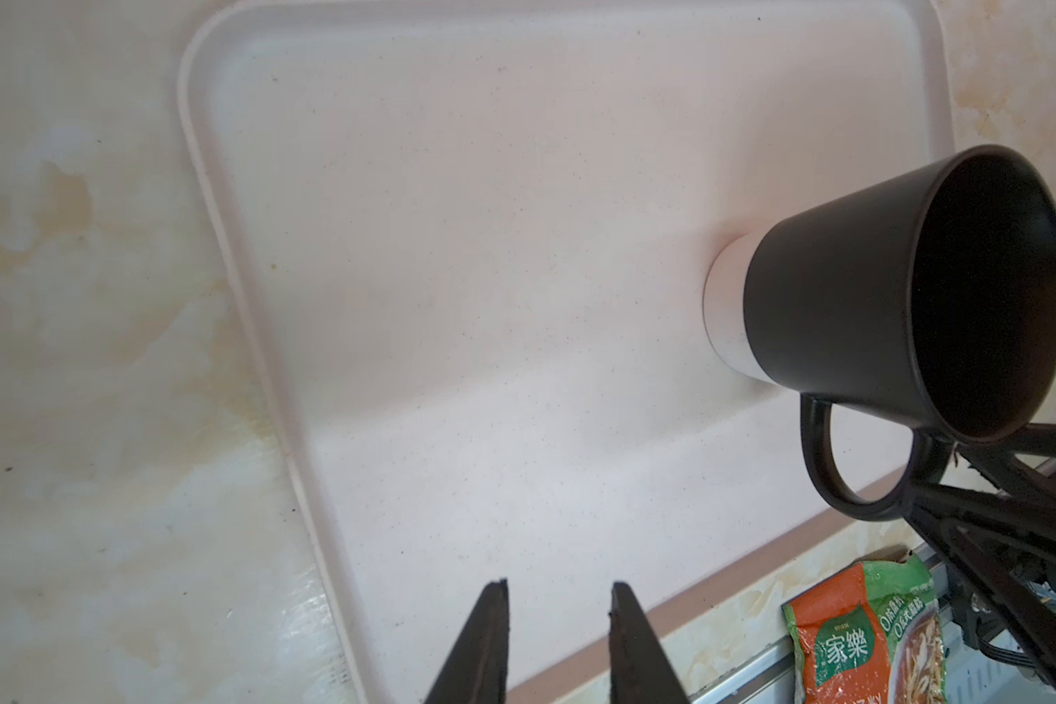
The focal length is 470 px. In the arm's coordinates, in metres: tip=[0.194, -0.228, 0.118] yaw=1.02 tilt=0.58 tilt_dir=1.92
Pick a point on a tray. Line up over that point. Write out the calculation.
Tray: pixel (486, 166)
Going straight down, the gripper lands at: (465, 464)
Offset right in the image ~ 0.010 m
Offset up in the image ~ 0.114 m
Image right, in the arm's axes = (cos(yaw), sin(yaw)) = (cos(1.02), sin(1.02)) = (0.523, 0.852)
Image up, in the arm's axes = (-sin(yaw), cos(yaw)) = (-0.852, 0.523)
Move = offset right * image right + offset up * image up = 0.010 * (0.523, 0.852) + 0.114 * (-0.852, 0.523) = (-0.092, 0.068) m
New position = tip + move = (0.194, -0.228) + (-0.092, 0.068) = (0.102, -0.160) m
Distance to move = sqrt((-0.092)**2 + 0.068**2) = 0.114 m
Already lined up (within 0.02 m)? 0.114 >= 0.02, so no
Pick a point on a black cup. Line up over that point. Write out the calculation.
Black cup: pixel (903, 293)
Going straight down, the gripper lands at: (465, 464)
Offset right in the image ~ 0.105 m
Offset up in the image ~ 0.061 m
Image right, in the arm's axes = (cos(yaw), sin(yaw)) = (cos(1.02), sin(1.02)) = (0.523, 0.852)
Image up, in the arm's axes = (-sin(yaw), cos(yaw)) = (-0.852, 0.523)
Move = offset right * image right + offset up * image up = 0.105 * (0.523, 0.852) + 0.061 * (-0.852, 0.523) = (0.003, 0.121) m
New position = tip + move = (0.194, -0.228) + (0.003, 0.121) = (0.197, -0.107) m
Distance to move = sqrt(0.003**2 + 0.121**2) = 0.121 m
Already lined up (within 0.02 m)? 0.121 >= 0.02, so no
